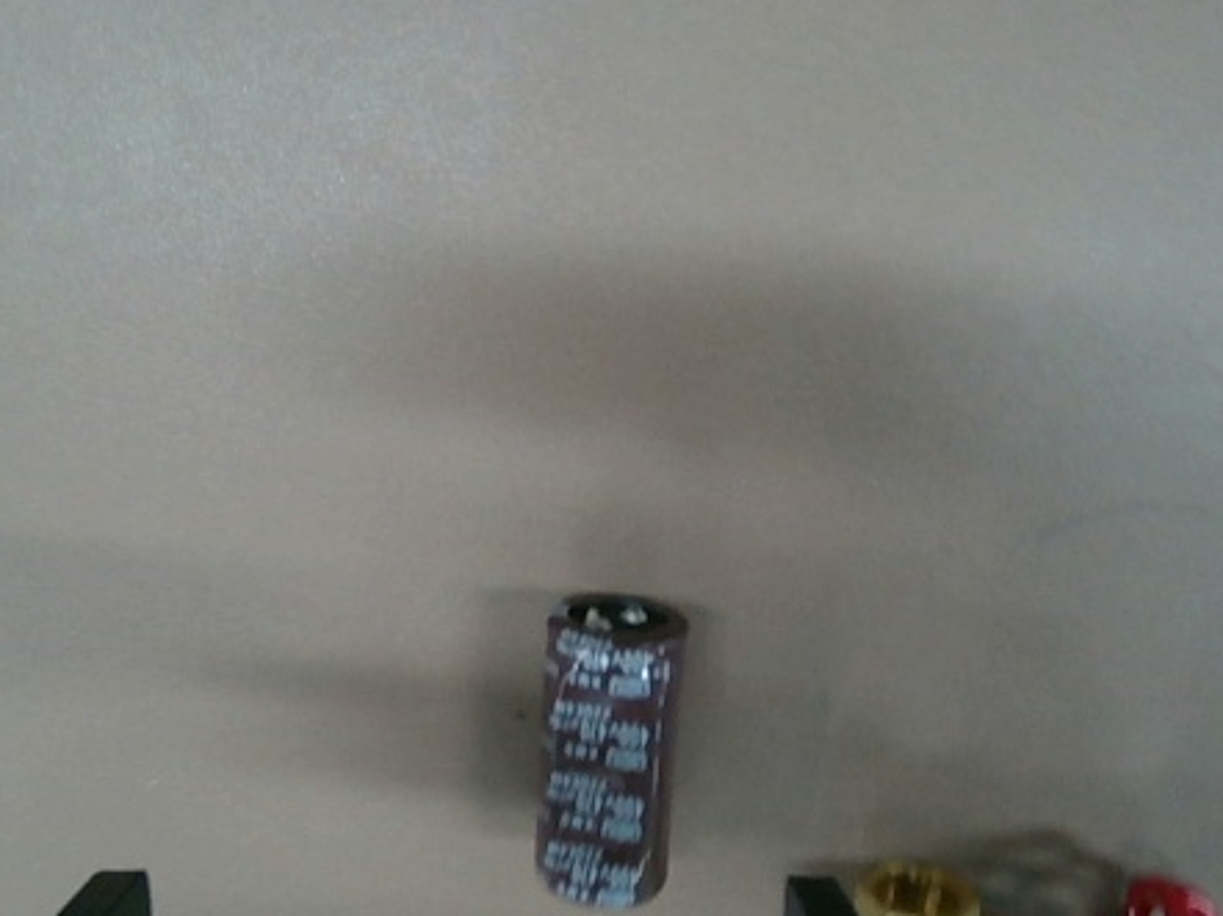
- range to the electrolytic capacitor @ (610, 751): 22.0 cm.
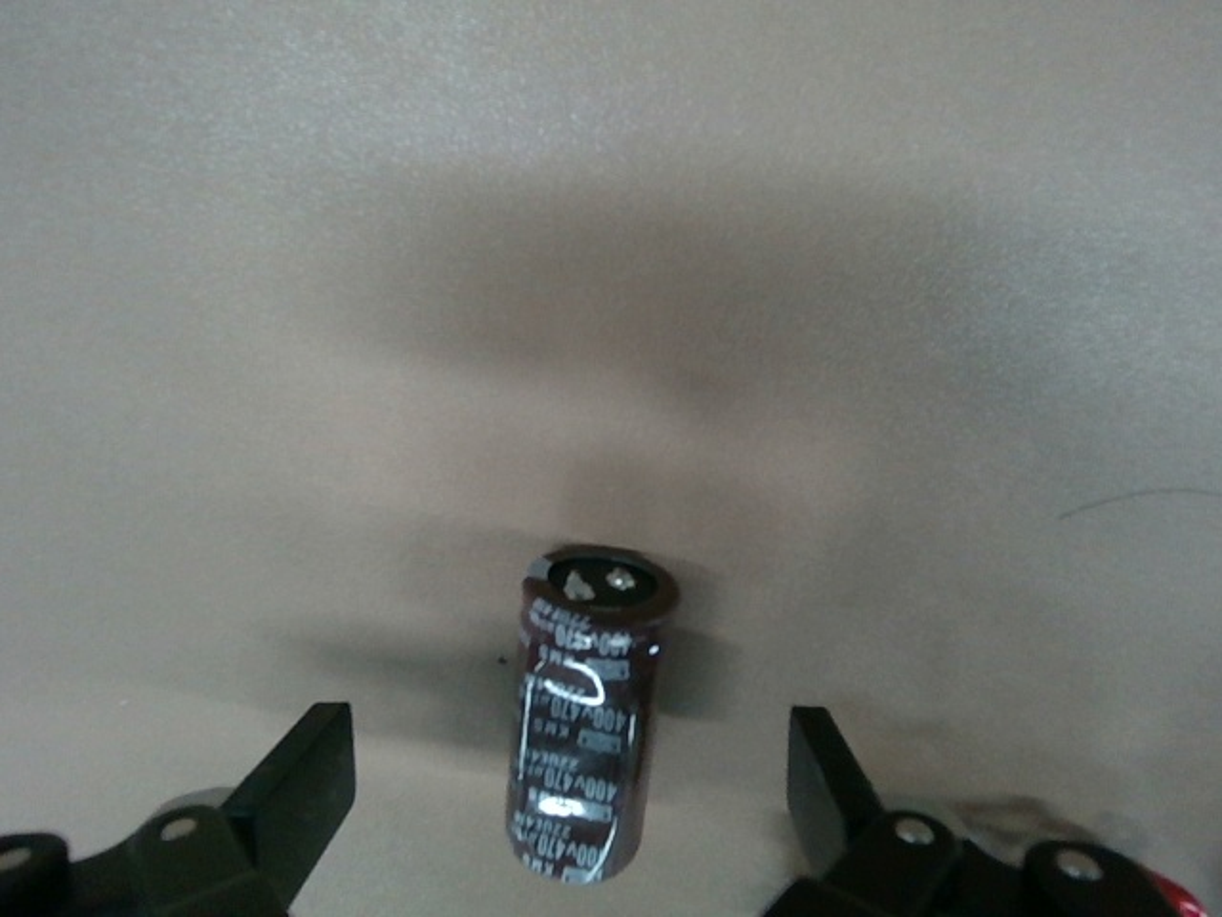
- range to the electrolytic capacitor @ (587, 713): 13.7 cm.
